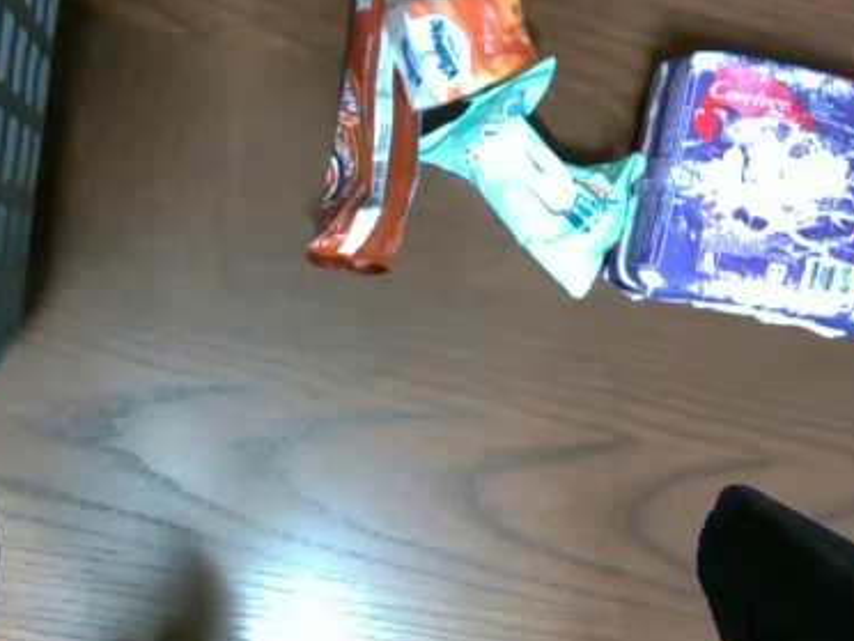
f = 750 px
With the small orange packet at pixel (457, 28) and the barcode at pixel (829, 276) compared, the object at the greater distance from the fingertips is the barcode.
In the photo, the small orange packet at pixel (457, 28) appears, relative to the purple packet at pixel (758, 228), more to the left.
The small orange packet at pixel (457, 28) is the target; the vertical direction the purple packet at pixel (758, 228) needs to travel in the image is up.
